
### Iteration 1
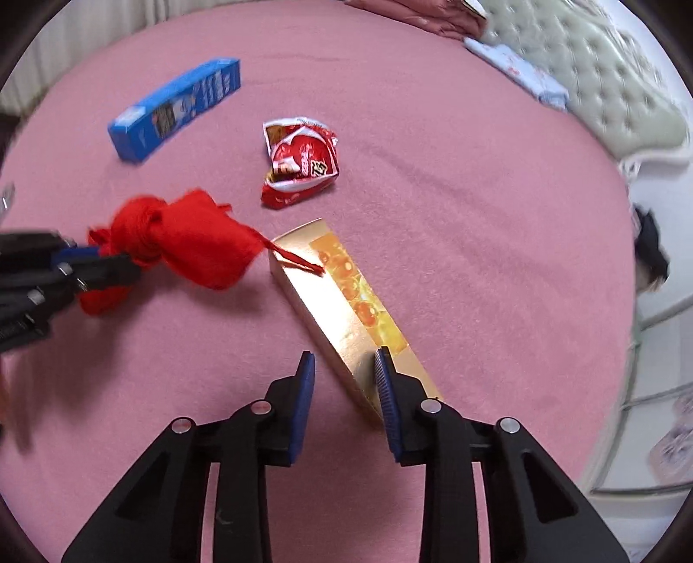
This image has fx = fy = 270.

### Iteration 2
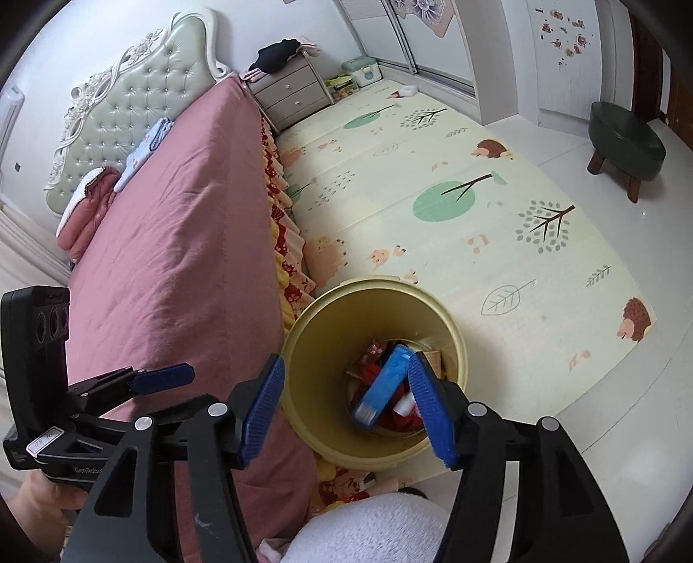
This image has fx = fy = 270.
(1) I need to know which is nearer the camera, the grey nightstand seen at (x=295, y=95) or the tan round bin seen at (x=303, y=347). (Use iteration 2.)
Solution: the tan round bin
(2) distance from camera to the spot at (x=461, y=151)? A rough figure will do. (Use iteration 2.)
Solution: 32 in
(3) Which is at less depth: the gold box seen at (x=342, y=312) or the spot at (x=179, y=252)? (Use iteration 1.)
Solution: the spot at (x=179, y=252)
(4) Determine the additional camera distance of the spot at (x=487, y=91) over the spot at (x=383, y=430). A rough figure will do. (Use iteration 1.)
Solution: 11 in
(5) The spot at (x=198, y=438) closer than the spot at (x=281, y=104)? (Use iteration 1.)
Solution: yes
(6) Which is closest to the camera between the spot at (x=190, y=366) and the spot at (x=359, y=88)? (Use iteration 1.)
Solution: the spot at (x=190, y=366)
